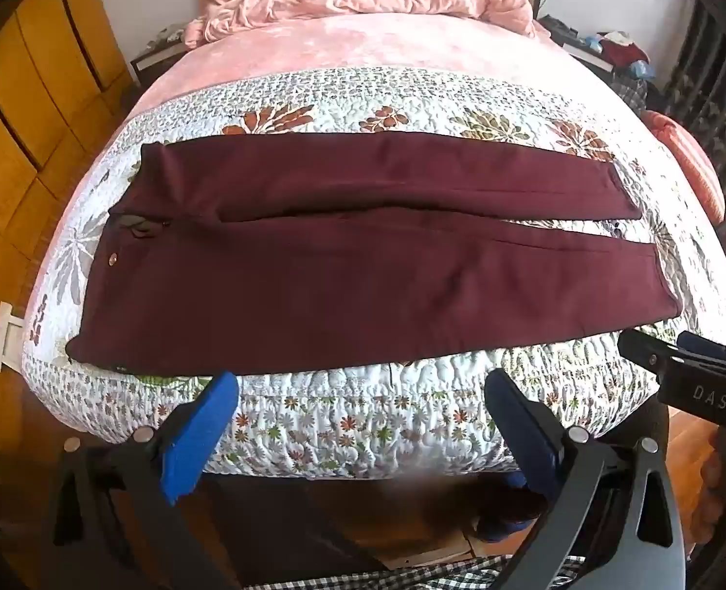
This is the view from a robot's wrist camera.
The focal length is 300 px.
Of the point at x=266, y=105 and the white floral quilted bedspread at pixel x=360, y=428, the one in front from the camera's view is the white floral quilted bedspread at pixel x=360, y=428.
The vector from the point at x=187, y=357 to the white floral quilted bedspread at pixel x=360, y=428 has a length of 0.18 m.
Seen from the camera, the point at x=571, y=321 lies at a depth of 0.27 m.
The point at x=566, y=411 and the point at x=345, y=435 sit about 0.22 m from each other.
For the point at x=357, y=122 versus the point at x=566, y=411, closer to the camera is the point at x=566, y=411.
